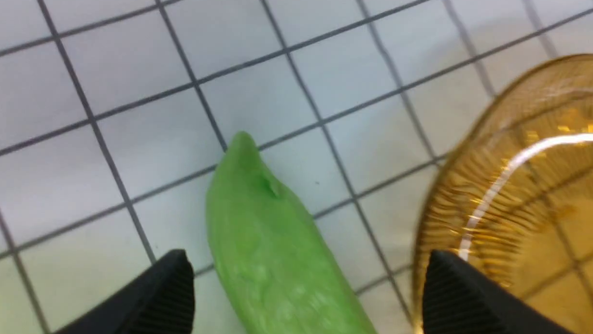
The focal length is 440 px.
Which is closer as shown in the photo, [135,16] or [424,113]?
[135,16]

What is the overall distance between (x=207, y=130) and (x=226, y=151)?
0.016 m

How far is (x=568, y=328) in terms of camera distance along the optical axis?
224mm

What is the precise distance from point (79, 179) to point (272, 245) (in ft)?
0.293

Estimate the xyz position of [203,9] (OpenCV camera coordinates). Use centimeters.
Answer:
(-4.5, -7.6, 21.3)

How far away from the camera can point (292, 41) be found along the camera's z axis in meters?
0.219

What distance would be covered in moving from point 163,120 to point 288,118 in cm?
5.8

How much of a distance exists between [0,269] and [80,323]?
128mm

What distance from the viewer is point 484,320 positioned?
0.273ft

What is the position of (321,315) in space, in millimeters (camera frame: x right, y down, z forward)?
(9, 56, 164)

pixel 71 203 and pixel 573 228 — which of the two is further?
pixel 573 228

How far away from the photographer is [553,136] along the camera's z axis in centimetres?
22.6

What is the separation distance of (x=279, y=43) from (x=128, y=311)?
0.535ft

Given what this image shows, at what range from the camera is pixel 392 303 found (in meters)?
0.208

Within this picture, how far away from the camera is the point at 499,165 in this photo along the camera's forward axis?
214mm

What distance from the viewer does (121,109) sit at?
0.197 metres

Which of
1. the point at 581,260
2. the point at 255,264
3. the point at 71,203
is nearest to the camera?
the point at 255,264

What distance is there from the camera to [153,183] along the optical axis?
19.5 cm

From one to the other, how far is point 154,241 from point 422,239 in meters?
0.123

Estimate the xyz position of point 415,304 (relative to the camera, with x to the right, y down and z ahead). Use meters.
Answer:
(0.057, 0.066, 0.209)

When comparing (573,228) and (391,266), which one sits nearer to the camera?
(391,266)

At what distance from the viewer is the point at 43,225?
0.183 meters

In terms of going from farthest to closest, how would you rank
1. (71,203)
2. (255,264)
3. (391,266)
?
(391,266)
(71,203)
(255,264)
